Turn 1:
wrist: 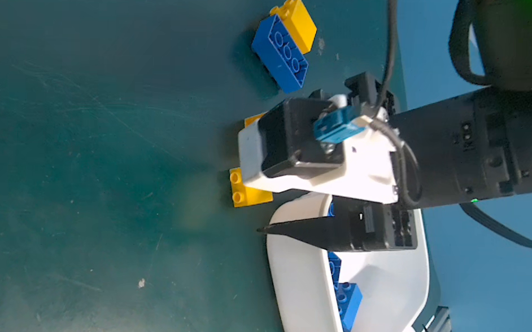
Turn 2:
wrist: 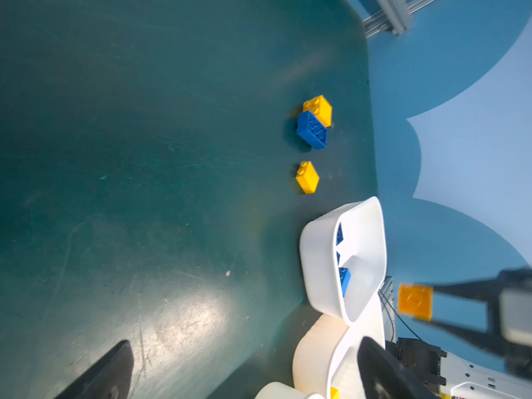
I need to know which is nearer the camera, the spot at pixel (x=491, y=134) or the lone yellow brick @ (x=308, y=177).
The lone yellow brick @ (x=308, y=177)
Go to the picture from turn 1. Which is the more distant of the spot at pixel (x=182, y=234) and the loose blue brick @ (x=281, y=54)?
The loose blue brick @ (x=281, y=54)
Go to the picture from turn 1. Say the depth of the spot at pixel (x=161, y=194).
27 cm
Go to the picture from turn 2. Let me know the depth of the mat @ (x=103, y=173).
16 cm
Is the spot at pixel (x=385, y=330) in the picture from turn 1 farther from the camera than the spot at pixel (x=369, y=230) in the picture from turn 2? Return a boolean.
False
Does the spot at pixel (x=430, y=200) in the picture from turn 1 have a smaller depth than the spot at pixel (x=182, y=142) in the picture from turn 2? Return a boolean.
False
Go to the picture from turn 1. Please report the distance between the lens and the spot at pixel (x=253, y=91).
38 cm
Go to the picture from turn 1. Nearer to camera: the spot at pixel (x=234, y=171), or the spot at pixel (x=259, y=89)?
The spot at pixel (x=234, y=171)
